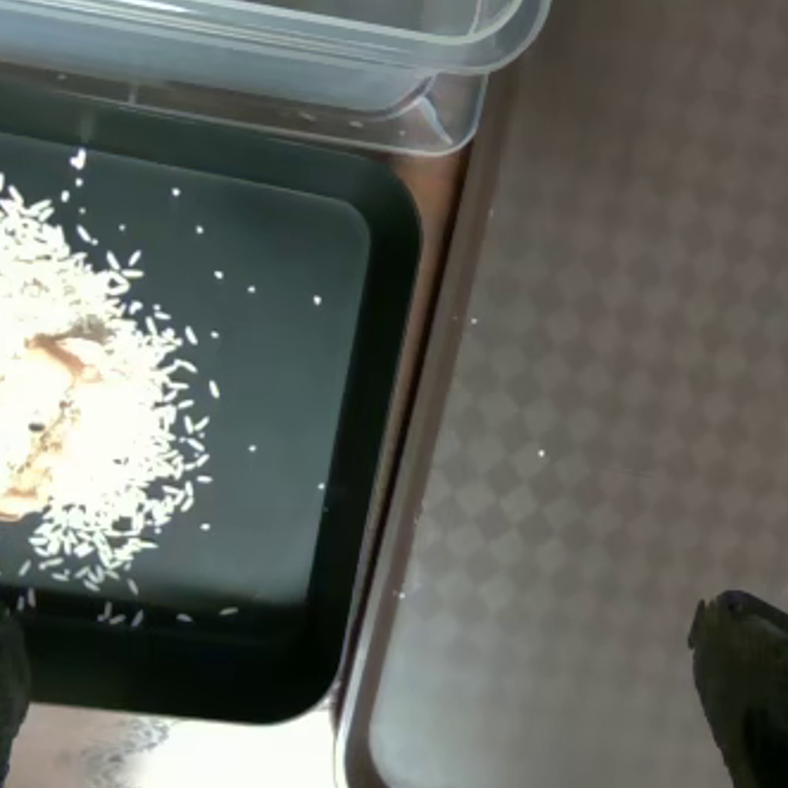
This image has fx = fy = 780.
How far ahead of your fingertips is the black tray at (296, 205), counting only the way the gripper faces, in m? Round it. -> 0.20 metres
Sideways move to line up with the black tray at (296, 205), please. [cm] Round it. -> Left: 2 centimetres
